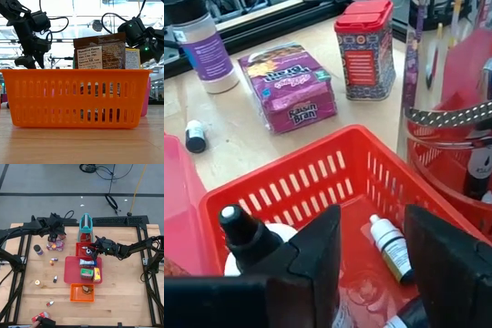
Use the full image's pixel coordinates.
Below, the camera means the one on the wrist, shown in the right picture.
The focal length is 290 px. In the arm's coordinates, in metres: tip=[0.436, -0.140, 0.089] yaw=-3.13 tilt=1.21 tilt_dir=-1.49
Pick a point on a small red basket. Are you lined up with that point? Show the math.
Small red basket: at (297, 178)
Where the gripper would land if lowered vertically: (387, 308)
Offset right in the image ≈ -0.048 m
Offset up in the image ≈ 0.069 m
Image right, in the arm's axes = (cos(yaw), sin(yaw)) = (cos(-3.13), sin(-3.13)) = (-1.000, -0.012)
Image up, in the arm's axes = (-sin(yaw), cos(yaw)) = (0.012, -1.000)
Move = offset right × image right + offset up × image up = -0.048 × (-1.000, -0.012) + 0.069 × (0.012, -1.000) = (0.049, -0.068) m
Goal = tip + move = (0.436, -0.140) + (0.049, -0.068) = (0.485, -0.208) m
Length of the move = √(0.049² + (-0.068)²) = 0.084 m
Lined up (within 0.02 m)? 0.084 ≥ 0.02, so no
